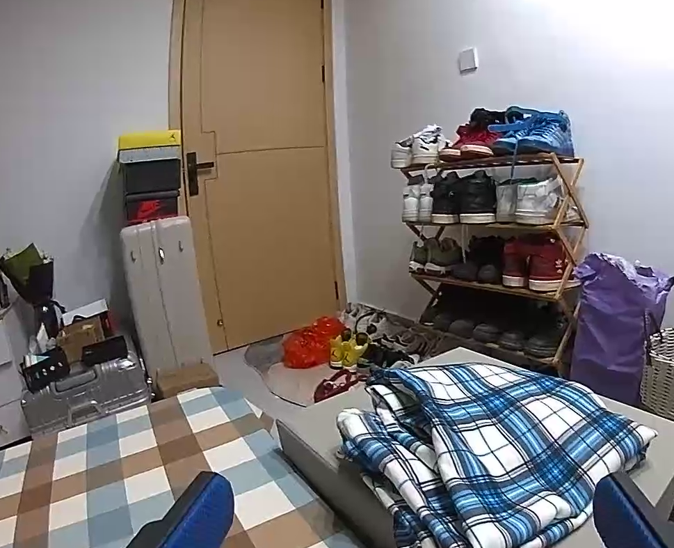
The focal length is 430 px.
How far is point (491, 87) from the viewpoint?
1.534m

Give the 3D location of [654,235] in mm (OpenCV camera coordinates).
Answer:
(982, -170, 1090)

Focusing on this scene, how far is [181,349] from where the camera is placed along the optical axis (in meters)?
1.414

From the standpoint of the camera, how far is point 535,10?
51.98 inches

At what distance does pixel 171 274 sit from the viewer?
4.522ft

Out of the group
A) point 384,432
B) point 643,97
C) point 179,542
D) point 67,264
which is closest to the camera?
point 179,542

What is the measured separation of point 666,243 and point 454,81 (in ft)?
3.555

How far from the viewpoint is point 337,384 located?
1421 millimetres

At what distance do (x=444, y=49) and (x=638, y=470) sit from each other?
1825 millimetres

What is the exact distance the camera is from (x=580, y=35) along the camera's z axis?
119.6 cm

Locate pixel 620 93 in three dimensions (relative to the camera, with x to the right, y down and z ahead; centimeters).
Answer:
(89.3, -65.7, 112.0)

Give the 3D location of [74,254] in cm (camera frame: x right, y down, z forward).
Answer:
(-104.8, -12.4, 148.1)

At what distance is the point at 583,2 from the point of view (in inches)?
45.42

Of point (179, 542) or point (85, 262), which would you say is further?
point (85, 262)

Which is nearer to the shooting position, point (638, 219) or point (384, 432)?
point (384, 432)

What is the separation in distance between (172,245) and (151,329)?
0.922 ft

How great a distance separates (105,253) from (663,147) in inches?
79.79

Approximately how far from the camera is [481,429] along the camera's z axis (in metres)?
0.378

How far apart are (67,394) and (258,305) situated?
1.107 metres

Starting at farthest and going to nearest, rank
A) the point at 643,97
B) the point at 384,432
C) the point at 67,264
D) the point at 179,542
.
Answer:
the point at 67,264, the point at 643,97, the point at 384,432, the point at 179,542

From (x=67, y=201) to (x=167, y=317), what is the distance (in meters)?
0.673

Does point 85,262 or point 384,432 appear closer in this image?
point 384,432

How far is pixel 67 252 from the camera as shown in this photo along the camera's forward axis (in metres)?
1.467
